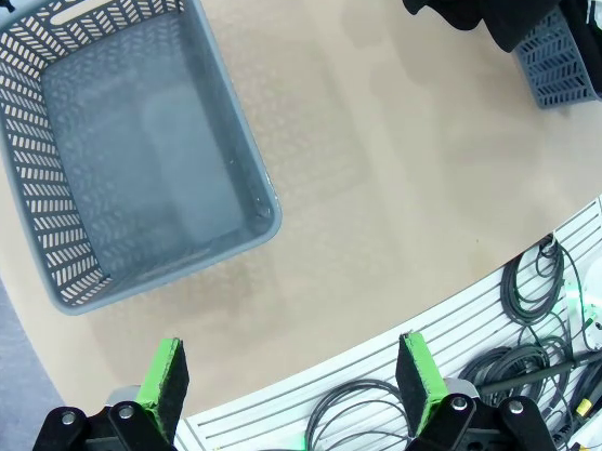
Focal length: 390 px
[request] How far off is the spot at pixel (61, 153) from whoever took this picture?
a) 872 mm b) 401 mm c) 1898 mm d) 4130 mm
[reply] b
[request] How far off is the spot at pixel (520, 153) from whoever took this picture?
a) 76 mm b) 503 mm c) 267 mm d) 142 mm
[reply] b
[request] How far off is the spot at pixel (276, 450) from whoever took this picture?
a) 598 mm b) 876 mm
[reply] a
